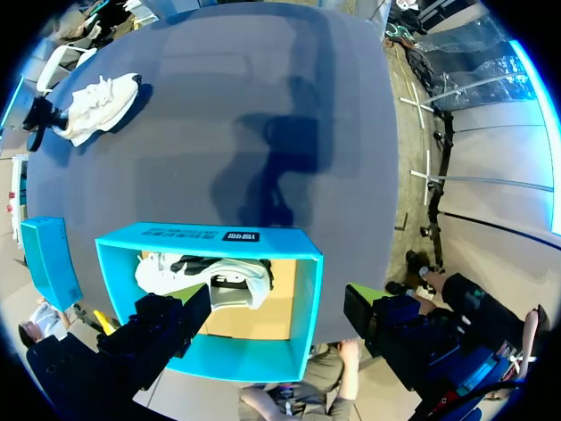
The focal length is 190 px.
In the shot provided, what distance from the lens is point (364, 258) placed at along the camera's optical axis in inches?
15.56

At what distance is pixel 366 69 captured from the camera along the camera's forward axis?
33.6 cm

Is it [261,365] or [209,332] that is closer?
[261,365]

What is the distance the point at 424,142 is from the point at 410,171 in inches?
14.27

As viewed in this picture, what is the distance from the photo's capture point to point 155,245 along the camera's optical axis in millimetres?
216

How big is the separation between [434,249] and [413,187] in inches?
27.71

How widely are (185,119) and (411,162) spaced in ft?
5.048

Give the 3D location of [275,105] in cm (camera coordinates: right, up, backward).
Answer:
(-1.0, 20.9, -33.5)

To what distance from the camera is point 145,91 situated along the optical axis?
0.975ft

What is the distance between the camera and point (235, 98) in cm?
32.6

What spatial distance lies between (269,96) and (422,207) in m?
1.553

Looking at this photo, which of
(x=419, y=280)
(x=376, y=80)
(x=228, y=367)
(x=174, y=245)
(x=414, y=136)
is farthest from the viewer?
(x=419, y=280)

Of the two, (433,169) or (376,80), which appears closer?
(376,80)

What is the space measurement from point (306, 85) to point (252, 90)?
113 mm

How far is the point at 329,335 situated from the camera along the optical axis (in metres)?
0.421

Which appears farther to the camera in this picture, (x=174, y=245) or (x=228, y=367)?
(x=228, y=367)

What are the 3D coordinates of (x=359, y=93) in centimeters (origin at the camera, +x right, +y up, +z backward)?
(18.2, 27.0, -34.5)

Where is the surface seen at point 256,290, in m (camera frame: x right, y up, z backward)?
(-0.035, -0.116, -0.255)

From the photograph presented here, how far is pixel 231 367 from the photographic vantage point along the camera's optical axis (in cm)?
29.0

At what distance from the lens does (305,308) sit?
0.925 ft

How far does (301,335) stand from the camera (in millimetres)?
285

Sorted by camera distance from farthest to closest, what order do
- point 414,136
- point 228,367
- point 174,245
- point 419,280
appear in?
1. point 419,280
2. point 414,136
3. point 228,367
4. point 174,245

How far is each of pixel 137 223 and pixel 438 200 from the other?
1.866m
